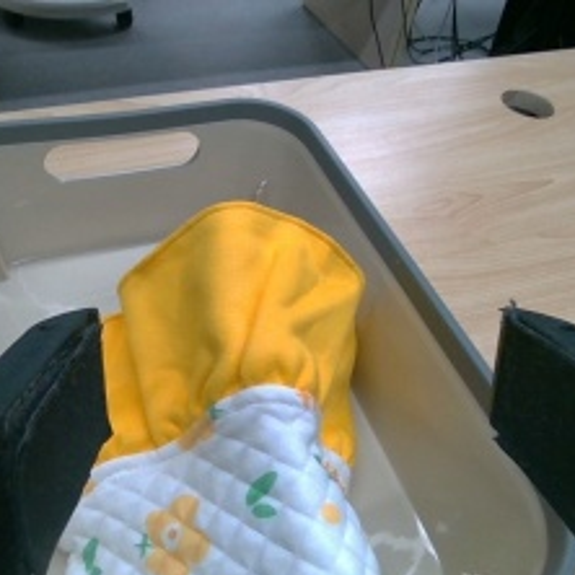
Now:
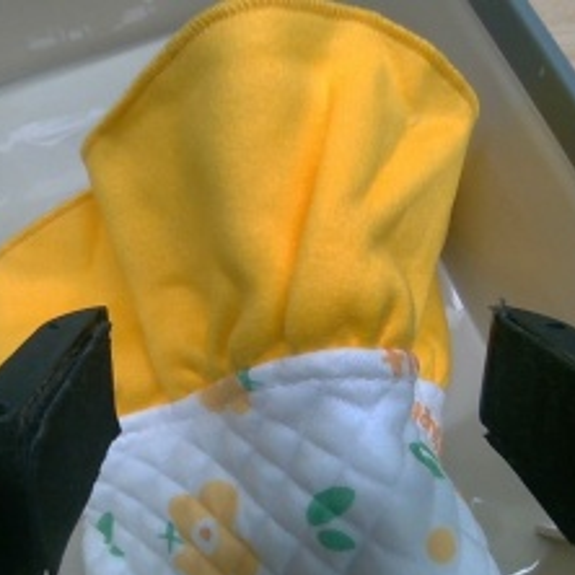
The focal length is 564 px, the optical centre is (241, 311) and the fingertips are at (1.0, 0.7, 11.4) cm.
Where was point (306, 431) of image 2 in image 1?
[249, 440]
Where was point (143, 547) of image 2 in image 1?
[120, 561]
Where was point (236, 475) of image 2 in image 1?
[199, 488]
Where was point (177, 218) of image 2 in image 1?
[176, 325]
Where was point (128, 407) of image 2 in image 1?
[124, 451]
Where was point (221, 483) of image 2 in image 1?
[187, 496]
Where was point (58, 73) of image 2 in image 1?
[92, 255]
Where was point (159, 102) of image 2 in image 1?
[175, 254]
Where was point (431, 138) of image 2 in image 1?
[333, 289]
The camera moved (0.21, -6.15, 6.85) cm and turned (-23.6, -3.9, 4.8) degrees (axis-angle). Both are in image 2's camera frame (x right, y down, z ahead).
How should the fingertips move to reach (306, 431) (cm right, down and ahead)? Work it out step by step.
In image 1: (249, 440)
Lens distortion: small
Corrected for the turn = (249, 440) rotated by (23.6, 3.9, -4.8) degrees = (289, 202)
Shift in y = 202 − 431 = -229 px
Pixels from centre = 202 − 311 = -109 px
Depth = (focal length × move down − pixels from centre × move ahead) ÷ shift = (564 × (-6.15) − (-109) × 6.85) ÷ (-229) = (-3468.6 − (-746.65)) ÷ (-229) = -2721.95 ÷ (-229) = 11.9 cm
Right of the camera = (x − centre x) × depth ÷ focal length = (306 − 241) × 11.9 ÷ 564 = 1.4 cm
Down from the camera = (y − centre y) × depth ÷ focal length = (431 − 311) × 11.9 ÷ 564 = 2.5 cm
From the fingertips = (right, down, depth) − fingertips = (1.4, 2.5, 11.9) − (1.0, 0.7, 11.4) = (0.4, 1.8, 0.5) cm
Would the fingertips close on that exact spot? no
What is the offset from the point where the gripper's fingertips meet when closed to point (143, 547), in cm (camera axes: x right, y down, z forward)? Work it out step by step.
In image 1: (120, 561)
Lens distortion: small
Corrected for the turn = (120, 561) rotated by (23.6, 3.9, -4.8) degrees = (179, 320)
Shift in y = 320 − 547 = -227 px
Pixels from centre = 320 − 311 = 9 px
Depth = (focal length × move down − pixels from centre × move ahead) ÷ shift = (564 × (-6.15) − 9 × 6.85) ÷ (-227) = (-3468.6 − 61.65) ÷ (-227) = -3530.25 ÷ (-227) = 15.6 cm
Right of the camera = (x − centre x) × depth ÷ focal length = (143 − 241) × 15.6 ÷ 564 = -2.7 cm
Down from the camera = (y − centre y) × depth ÷ focal length = (547 − 311) × 15.6 ÷ 564 = 6.5 cm
From the fingertips = (right, down, depth) − fingertips = (-2.7, 6.5, 15.6) − (1.0, 0.7, 11.4) = (-3.7, 5.8, 4.2) cm
Would the fingertips close on that exact spot? no
